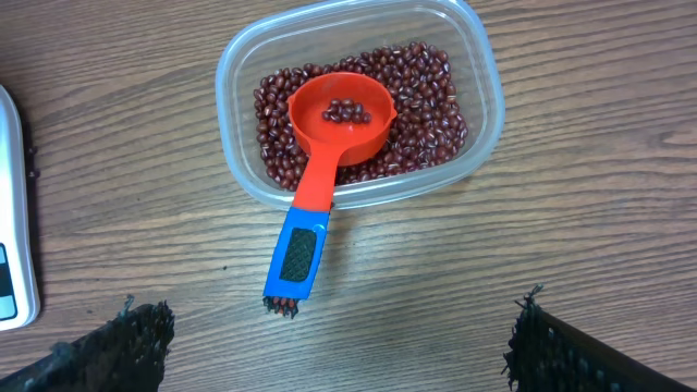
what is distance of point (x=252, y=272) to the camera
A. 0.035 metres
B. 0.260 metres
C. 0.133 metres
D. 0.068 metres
B. 0.260 metres
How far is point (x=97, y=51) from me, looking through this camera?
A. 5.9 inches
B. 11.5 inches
B. 11.5 inches
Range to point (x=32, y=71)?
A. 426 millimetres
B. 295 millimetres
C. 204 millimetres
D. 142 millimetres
B. 295 millimetres
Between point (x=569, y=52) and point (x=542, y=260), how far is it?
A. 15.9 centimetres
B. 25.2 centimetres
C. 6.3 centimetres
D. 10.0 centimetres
A. 15.9 centimetres
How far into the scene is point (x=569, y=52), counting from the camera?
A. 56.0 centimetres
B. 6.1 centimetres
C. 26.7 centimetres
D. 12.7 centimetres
C. 26.7 centimetres
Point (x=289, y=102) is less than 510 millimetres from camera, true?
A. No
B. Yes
B. Yes
